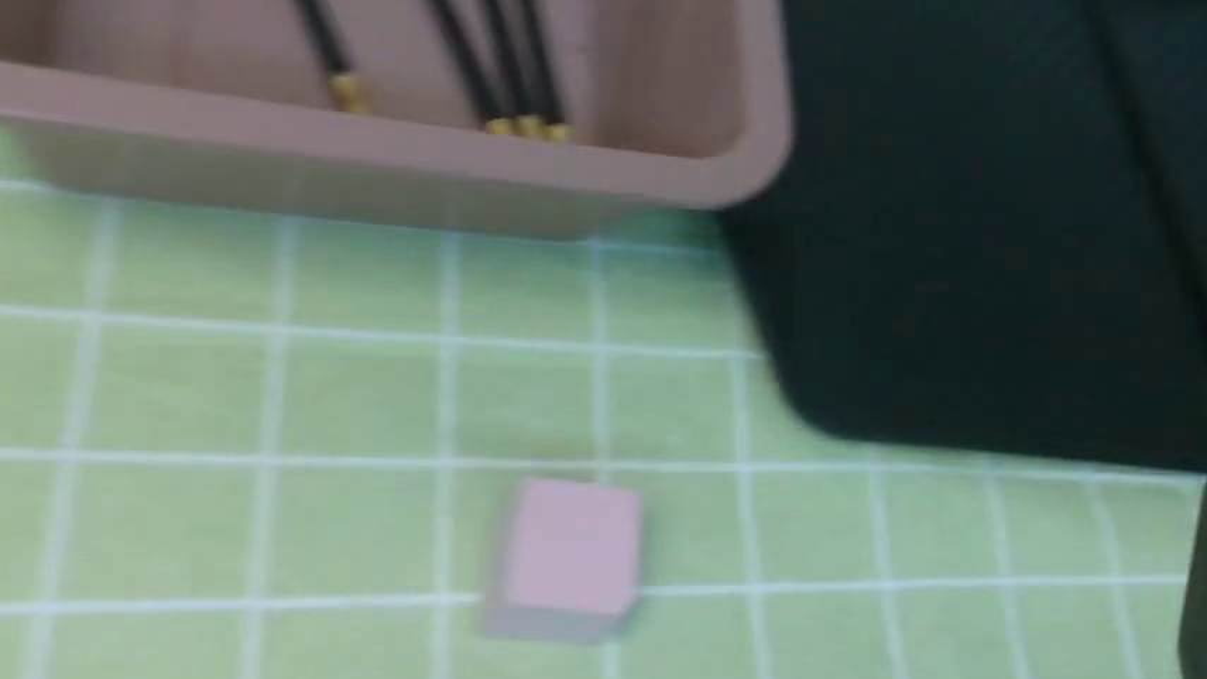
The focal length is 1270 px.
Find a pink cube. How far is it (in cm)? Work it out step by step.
Position in the image: (568, 554)
Opposite edges: (556, 639), (573, 482)
Span in pixels = sqrt((573 - 556)^2 + (639 - 482)^2) = 158 px
Actual span ≈ 4.3 cm
Distance = focal length * actual span / span in pixels = 1270 * 4.3 / 158 = 34.6 cm
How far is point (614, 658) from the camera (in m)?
0.37
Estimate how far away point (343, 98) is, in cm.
41.3
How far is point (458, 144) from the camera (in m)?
0.32
